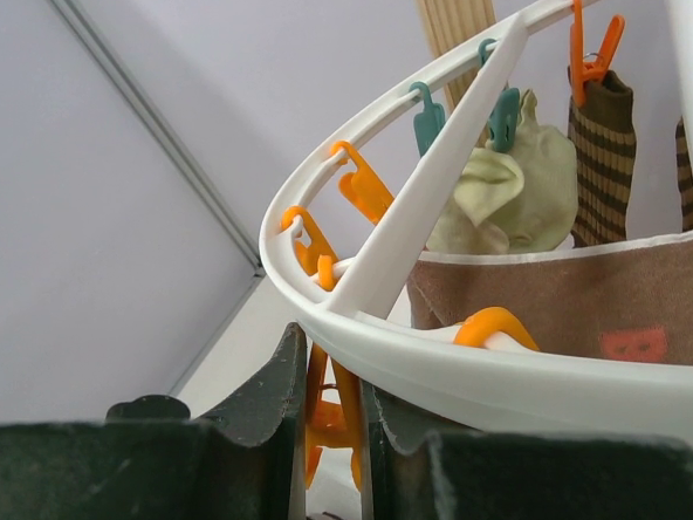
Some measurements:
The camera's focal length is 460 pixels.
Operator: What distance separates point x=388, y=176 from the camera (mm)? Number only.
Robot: 687
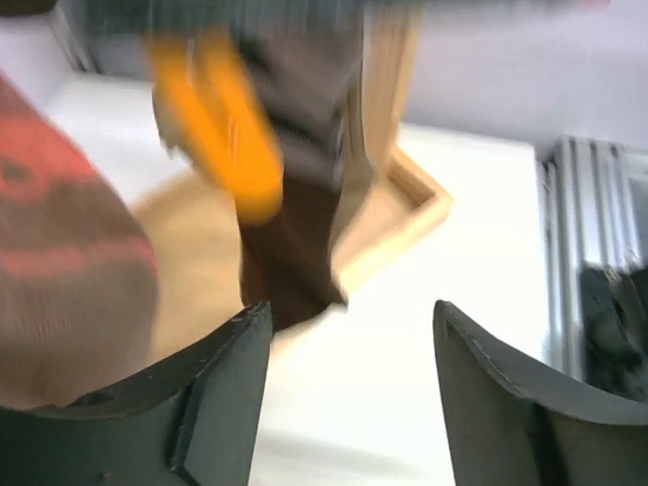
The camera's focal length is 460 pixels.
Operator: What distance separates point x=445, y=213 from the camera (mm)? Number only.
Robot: 560
